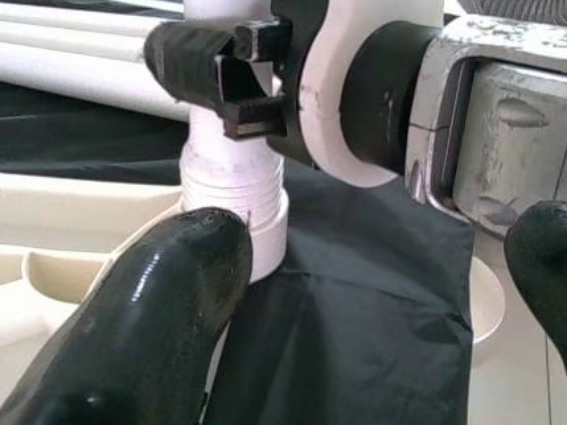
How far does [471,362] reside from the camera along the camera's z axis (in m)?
0.284

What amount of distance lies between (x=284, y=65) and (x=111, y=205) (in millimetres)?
201

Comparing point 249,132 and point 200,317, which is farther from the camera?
point 249,132

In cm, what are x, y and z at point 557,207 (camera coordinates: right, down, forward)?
(4.6, -0.1, 8.6)

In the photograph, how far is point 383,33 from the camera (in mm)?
150

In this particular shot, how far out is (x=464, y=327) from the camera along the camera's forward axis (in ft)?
0.932

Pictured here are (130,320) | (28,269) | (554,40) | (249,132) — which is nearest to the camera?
(130,320)

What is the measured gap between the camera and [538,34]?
0.129m

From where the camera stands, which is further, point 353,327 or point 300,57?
point 353,327

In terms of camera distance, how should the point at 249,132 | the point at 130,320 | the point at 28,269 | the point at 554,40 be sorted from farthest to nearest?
the point at 28,269 → the point at 249,132 → the point at 554,40 → the point at 130,320

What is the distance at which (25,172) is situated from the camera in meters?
0.383

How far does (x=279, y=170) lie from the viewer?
0.281 meters

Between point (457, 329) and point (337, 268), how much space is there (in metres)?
0.078

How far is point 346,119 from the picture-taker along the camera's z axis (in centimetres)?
15.8

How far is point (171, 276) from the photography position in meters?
0.073

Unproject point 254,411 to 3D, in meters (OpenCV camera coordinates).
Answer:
(-0.013, 0.092, 0.253)

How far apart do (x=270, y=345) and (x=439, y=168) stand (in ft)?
0.552

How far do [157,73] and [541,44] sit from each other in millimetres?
141

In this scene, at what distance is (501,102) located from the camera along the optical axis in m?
0.123

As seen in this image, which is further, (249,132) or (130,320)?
(249,132)

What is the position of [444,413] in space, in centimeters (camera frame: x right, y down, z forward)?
(7.8, 9.7, 25.4)

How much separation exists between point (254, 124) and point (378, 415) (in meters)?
0.157

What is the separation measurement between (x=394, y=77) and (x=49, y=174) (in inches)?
11.98
